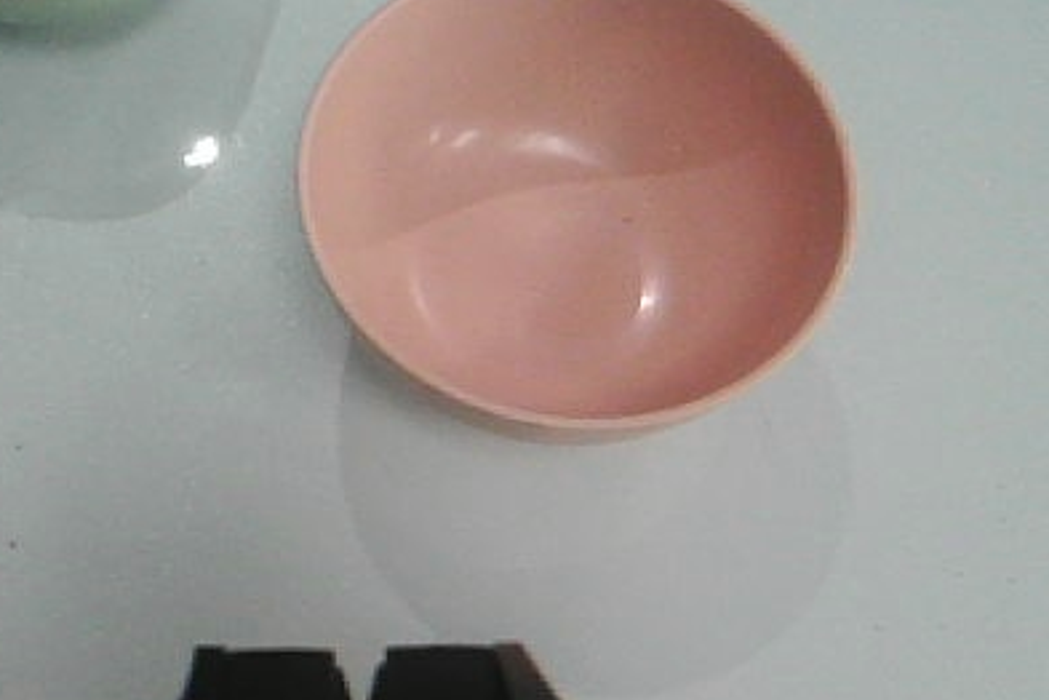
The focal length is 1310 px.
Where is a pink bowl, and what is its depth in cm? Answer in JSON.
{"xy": [577, 191], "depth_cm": 37.1}
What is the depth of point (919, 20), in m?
0.408
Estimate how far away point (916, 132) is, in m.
0.392
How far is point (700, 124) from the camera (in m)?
0.360
